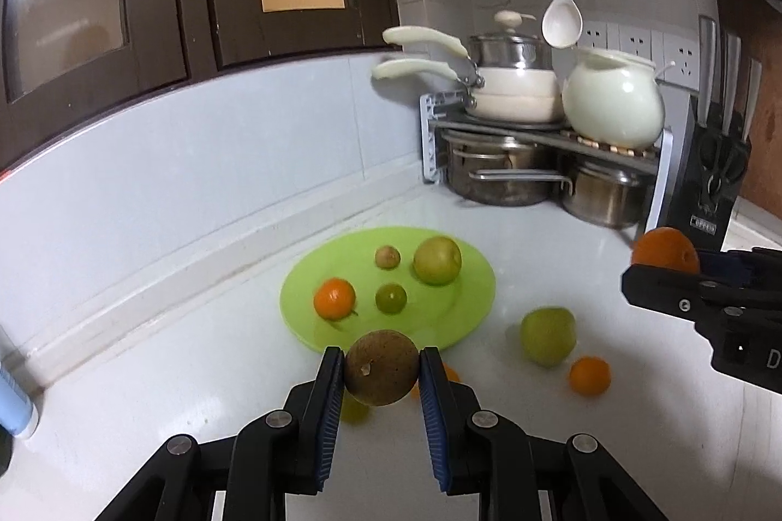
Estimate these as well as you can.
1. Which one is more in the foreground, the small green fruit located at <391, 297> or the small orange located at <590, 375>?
small orange
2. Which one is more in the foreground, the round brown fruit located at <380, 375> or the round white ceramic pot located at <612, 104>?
round brown fruit
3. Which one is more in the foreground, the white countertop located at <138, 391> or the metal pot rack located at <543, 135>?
white countertop
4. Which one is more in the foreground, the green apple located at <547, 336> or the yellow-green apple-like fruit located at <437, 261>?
green apple
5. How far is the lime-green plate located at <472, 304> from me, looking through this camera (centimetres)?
30.1
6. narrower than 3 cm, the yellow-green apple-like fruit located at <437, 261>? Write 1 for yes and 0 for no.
0
